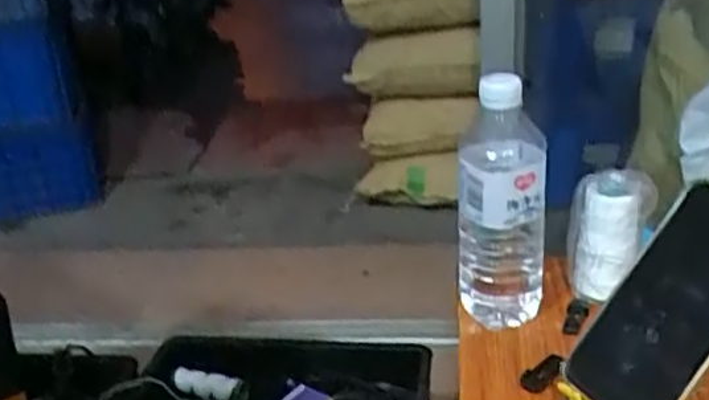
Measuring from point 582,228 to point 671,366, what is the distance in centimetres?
15.5

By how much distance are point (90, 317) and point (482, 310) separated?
1.351m

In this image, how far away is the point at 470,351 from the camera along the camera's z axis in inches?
25.70

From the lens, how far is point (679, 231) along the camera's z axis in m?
0.531

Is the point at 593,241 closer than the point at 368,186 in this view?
Yes

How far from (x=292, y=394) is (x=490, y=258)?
1.845 ft

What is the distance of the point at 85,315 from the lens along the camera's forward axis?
5.955 ft

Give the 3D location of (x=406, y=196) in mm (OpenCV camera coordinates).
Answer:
(151, -10, 2219)

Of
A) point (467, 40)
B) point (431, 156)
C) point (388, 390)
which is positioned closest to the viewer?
point (388, 390)

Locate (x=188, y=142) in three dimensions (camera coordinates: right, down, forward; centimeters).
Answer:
(-60.0, -20.8, 279.1)

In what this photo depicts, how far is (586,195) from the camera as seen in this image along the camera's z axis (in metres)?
0.638

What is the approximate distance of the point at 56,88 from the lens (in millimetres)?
2431

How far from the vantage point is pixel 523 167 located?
59.8 cm

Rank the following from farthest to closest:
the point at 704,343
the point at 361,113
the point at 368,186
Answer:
the point at 361,113, the point at 368,186, the point at 704,343

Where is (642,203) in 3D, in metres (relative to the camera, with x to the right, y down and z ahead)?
(0.239, 0.003, 0.636)

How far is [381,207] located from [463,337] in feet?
5.311

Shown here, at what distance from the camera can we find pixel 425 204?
2183 millimetres

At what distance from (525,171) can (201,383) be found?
2.304ft

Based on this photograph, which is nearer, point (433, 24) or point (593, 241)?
point (593, 241)

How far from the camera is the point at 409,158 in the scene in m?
2.150

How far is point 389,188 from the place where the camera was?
2.265 meters

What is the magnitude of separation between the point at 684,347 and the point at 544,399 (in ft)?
0.374

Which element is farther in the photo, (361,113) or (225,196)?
(361,113)
